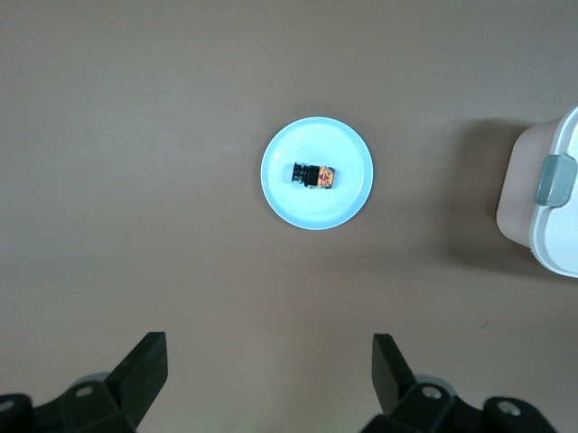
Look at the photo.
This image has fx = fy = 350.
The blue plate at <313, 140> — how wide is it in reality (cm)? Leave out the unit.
18.6

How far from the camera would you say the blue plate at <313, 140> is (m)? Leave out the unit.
0.585

